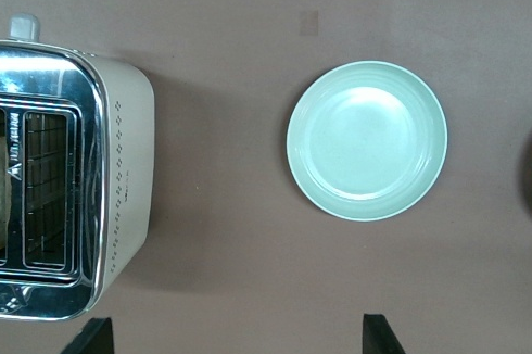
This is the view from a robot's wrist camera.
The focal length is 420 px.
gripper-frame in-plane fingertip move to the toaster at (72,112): Left 0.153m, up 0.091m.
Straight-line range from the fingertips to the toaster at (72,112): 0.264m.
